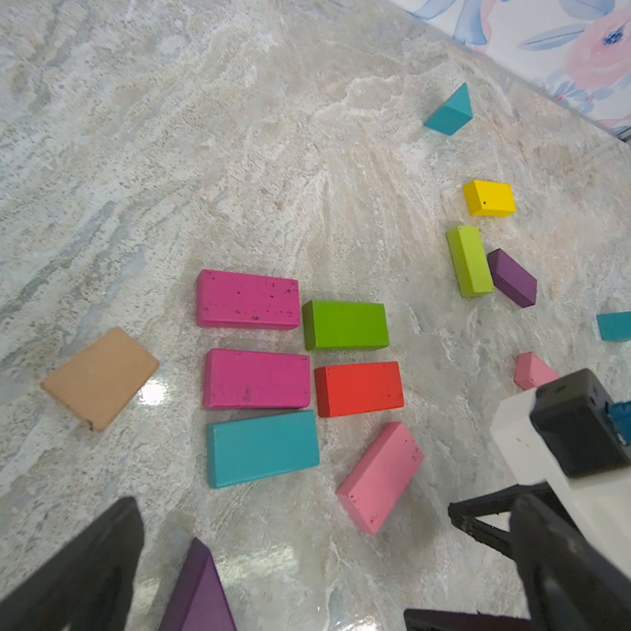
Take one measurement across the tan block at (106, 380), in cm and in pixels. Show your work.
Physical size ≈ 3.0 cm
Opposite edges: (77, 354), (130, 401)
Size in pixels = √((130 − 77)² + (401 − 354)²) = 71 px
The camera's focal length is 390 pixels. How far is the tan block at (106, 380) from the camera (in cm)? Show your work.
Distance from the camera = focal length × physical size ÷ size in pixels = 390 × 3.0 ÷ 71 = 16.5 cm
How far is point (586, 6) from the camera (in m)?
0.484
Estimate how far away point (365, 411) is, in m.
0.251
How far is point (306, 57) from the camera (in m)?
0.327
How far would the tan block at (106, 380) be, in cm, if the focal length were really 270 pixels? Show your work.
Distance from the camera = focal length × physical size ÷ size in pixels = 270 × 3.0 ÷ 71 = 11.4 cm
